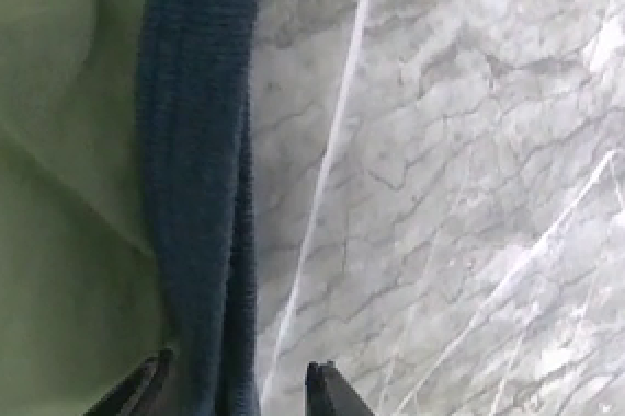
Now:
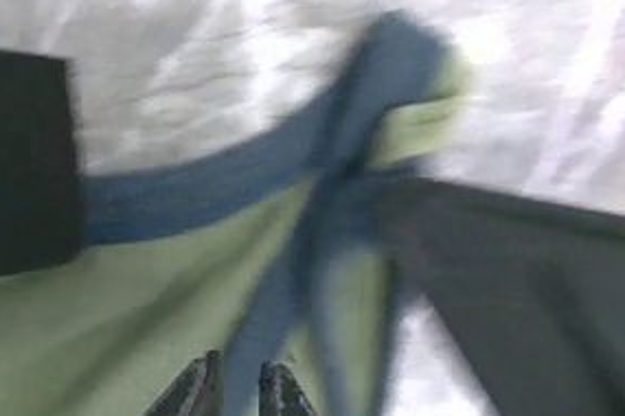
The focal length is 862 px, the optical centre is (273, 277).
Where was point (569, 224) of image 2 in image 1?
moved
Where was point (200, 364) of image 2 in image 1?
on the gripper
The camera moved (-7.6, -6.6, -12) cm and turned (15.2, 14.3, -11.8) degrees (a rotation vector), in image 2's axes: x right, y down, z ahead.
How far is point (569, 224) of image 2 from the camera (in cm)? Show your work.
Match in image 1: it moved, so can't triangulate
Depth ≈ 15.4 cm
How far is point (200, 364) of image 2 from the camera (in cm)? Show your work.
Match in image 1: it moves with the camera, so can't triangulate
Depth ≈ 14.5 cm
